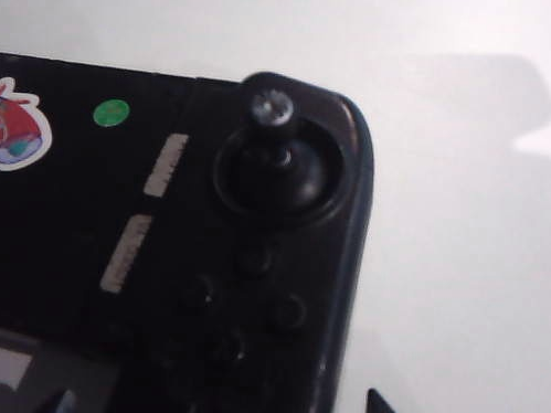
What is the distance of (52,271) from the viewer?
112 millimetres

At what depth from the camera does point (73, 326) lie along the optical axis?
10.4cm

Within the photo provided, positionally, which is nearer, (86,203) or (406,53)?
(86,203)

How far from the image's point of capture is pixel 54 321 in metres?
0.105

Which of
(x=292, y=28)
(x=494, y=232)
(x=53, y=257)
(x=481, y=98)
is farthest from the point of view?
(x=292, y=28)

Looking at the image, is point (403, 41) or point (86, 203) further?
point (403, 41)

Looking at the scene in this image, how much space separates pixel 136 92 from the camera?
141mm

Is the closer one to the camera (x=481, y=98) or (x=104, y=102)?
(x=104, y=102)

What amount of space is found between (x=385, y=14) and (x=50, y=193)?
134 mm

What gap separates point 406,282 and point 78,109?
0.331ft

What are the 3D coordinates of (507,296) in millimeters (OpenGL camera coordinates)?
(58, -23, -128)

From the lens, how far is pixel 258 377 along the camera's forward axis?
0.087 metres

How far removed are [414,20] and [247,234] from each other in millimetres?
122

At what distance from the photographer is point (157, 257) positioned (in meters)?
0.107

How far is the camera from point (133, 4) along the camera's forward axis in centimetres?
20.6

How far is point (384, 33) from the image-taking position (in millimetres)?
182

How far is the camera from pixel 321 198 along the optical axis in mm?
105

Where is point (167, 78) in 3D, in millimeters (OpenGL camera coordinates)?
(-31, 37, -143)

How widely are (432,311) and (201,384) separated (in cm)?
6.7

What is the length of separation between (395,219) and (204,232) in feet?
0.200

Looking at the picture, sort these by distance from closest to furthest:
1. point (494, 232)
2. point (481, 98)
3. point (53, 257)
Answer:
point (53, 257)
point (494, 232)
point (481, 98)

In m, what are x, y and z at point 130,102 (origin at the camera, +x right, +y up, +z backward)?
(-0.040, 0.029, -0.138)

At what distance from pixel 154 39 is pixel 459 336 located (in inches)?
5.92
